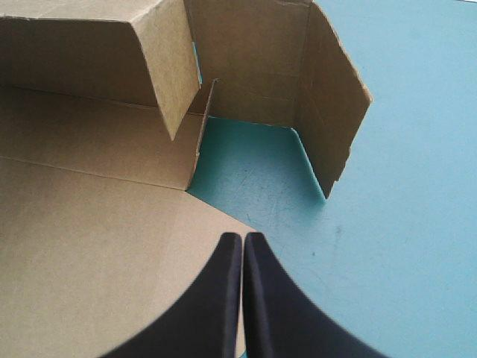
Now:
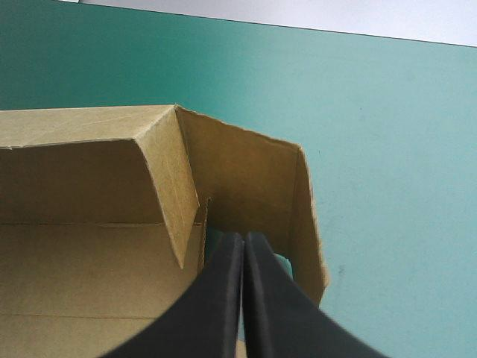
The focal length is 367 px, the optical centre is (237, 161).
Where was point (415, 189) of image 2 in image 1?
[417, 150]
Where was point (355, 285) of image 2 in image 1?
[352, 245]
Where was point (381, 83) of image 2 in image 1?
[386, 41]
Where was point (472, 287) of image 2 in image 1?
[470, 248]
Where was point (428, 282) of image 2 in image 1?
[426, 242]
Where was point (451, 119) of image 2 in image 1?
[456, 79]
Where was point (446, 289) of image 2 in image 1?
[443, 249]
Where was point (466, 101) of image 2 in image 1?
[473, 61]
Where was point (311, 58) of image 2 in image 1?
hidden
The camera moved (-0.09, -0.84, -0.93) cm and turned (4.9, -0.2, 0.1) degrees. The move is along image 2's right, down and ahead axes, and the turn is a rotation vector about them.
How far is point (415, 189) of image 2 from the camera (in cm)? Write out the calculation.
Same point in image 1: (417, 150)
Lens distortion: small
Without the rotation = (417, 150) rotated by (-4.9, 0.2, -0.1) degrees = (419, 181)
Shift in y = 181 - 189 = -8 px, too small to triangulate
Depth ≈ 43.0 cm
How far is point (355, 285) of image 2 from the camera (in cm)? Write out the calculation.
Same point in image 1: (352, 245)
Lens distortion: small
Without the rotation = (352, 245) rotated by (-4.9, 0.2, -0.1) degrees = (356, 279)
Shift in y = 279 - 285 = -6 px, too small to triangulate
Depth ≈ 38.0 cm
